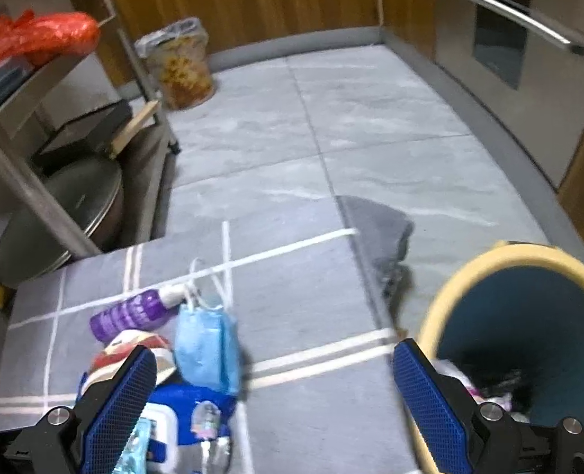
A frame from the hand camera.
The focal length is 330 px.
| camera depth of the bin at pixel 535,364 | 318 mm |
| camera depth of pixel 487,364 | 374 mm |
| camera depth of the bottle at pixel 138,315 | 295 mm |
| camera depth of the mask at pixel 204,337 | 247 mm |
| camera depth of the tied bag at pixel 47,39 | 318 mm |
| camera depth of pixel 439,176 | 699 mm |
